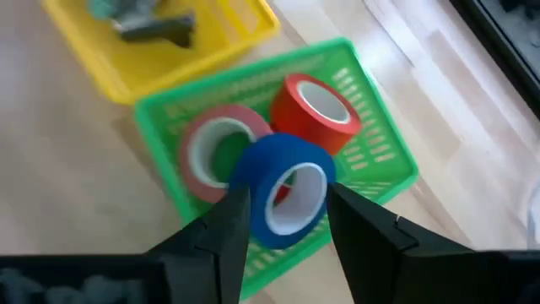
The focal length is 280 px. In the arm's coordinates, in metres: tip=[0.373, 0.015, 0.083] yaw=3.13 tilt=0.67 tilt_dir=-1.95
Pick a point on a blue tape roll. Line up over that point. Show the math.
Blue tape roll: at (266, 165)
Where the gripper would land: (279, 200)
Error right in the image ≈ -0.006 m
Error up in the image ≈ 0.016 m
Image right, in the arm's axes = (cos(yaw), sin(yaw)) = (cos(3.13), sin(3.13)) = (-1.000, 0.012)
Image up, in the arm's axes = (-sin(yaw), cos(yaw)) = (-0.012, -1.000)
Move = error right · image right + error up · image up = -0.006 · (-1.000, 0.012) + 0.016 · (-0.012, -1.000) = (0.006, -0.016) m
New position = tip + move = (0.373, 0.015) + (0.006, -0.016) = (0.379, -0.001) m
Distance to move = √(0.006² + (-0.016)²) = 0.017 m
Already lined up (within 0.02 m)? 0.017 < 0.02, so yes
